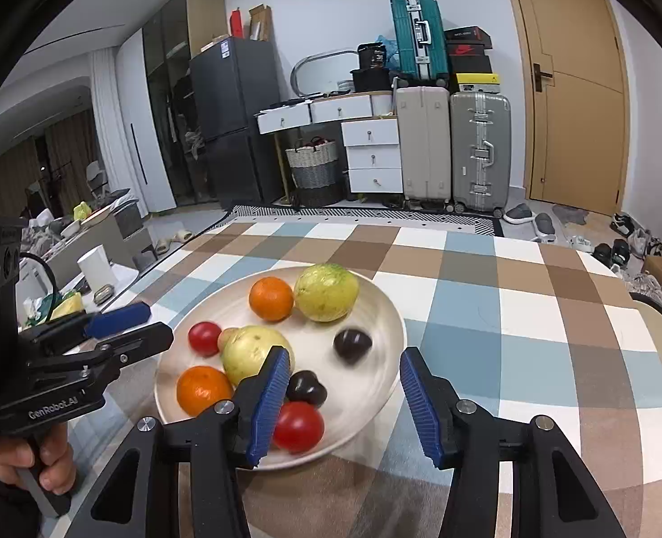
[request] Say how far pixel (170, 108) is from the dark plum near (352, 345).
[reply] roughly 311.8 cm
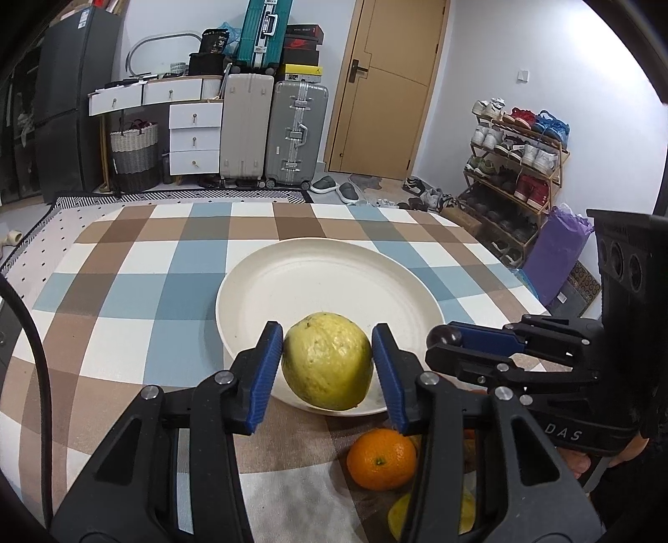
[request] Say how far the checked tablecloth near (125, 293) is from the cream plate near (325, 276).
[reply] roughly 24.1 cm
